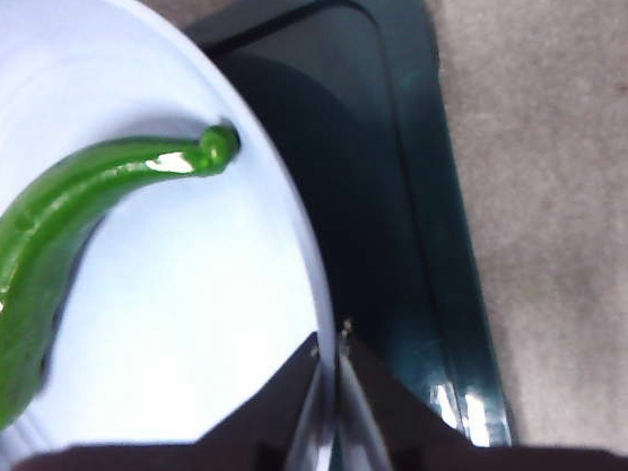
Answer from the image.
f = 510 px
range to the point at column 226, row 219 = 15.9cm
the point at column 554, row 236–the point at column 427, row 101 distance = 4.9cm
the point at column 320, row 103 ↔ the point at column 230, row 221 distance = 4.5cm
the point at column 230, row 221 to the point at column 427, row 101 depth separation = 2.1cm
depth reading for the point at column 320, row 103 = 15.3cm
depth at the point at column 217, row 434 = 8.3cm
